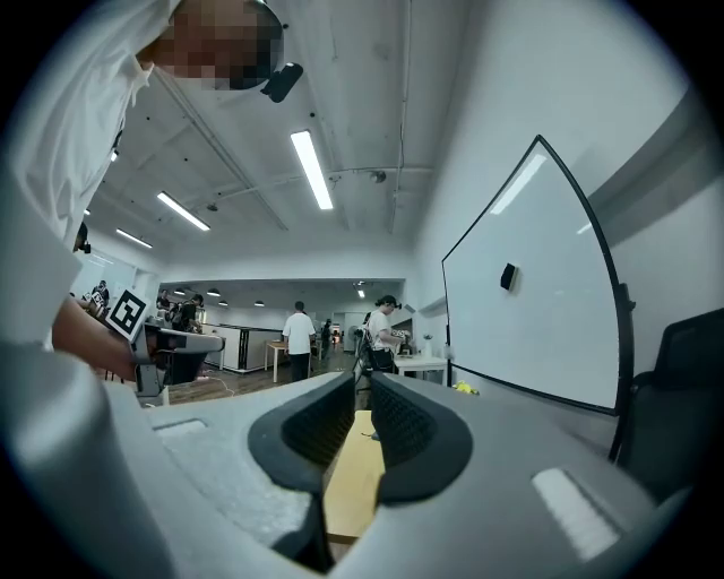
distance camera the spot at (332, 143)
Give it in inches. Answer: about 69.8 inches
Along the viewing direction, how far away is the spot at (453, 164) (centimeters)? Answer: about 137.2 centimeters
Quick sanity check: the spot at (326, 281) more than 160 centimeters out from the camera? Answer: yes
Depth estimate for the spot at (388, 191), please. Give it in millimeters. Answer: about 2651 millimeters
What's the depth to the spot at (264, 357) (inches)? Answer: about 155.5 inches
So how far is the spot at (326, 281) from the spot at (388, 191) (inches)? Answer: about 85.2 inches
